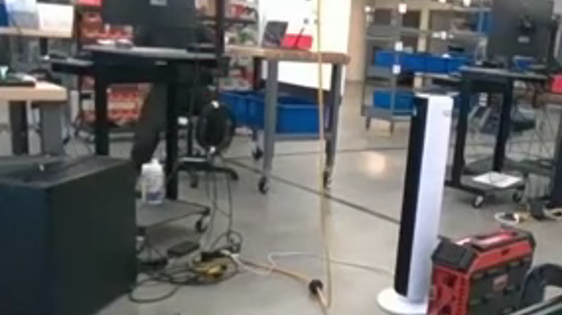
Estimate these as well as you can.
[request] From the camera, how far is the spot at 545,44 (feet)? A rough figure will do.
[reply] From the lens, the spot at 545,44 is about 12 feet away.
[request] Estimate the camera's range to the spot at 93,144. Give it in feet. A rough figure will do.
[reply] The photo places the spot at 93,144 at a depth of 11 feet.
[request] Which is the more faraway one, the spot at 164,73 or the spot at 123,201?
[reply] Of the spot at 164,73 and the spot at 123,201, the one with the larger depth is the spot at 164,73.
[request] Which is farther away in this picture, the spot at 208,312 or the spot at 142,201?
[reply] Checking the spot at 208,312 against the spot at 142,201, the farther from the camera turns out to be the spot at 142,201.
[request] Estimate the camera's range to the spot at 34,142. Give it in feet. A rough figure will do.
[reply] The camera is separated from the spot at 34,142 by 9 feet.
